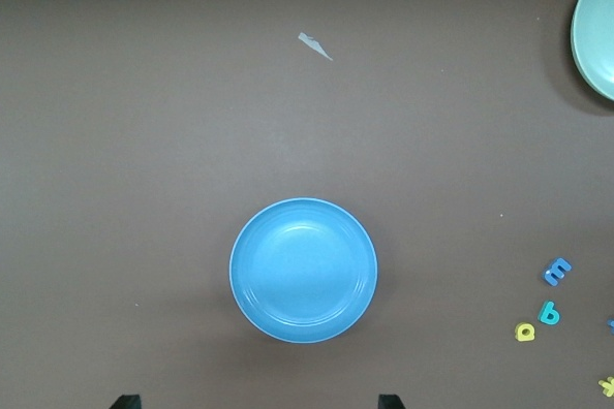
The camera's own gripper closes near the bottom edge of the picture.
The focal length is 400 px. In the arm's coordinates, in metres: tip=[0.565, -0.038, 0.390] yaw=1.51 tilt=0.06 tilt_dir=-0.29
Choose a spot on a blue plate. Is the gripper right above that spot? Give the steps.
Blue plate: pixel (302, 258)
Going straight down, the gripper lands at: (283, 255)
Offset right in the image: about 0.026 m
Offset up in the image: about -0.004 m
Image right, in the arm's axes = (cos(yaw), sin(yaw)) = (cos(1.51), sin(1.51)) = (0.061, 0.998)
Image up, in the arm's axes = (-sin(yaw), cos(yaw)) = (-0.998, 0.061)
Move = offset right * image right + offset up * image up = 0.026 * (0.061, 0.998) + (-0.004) * (-0.998, 0.061) = (0.006, 0.026) m
New position = tip + move = (0.565, -0.038) + (0.006, 0.026) = (0.571, -0.012) m
Length of the move = sqrt(0.006^2 + 0.026^2) = 0.027 m
Lined up (within 0.02 m)? 0.027 >= 0.02, so no
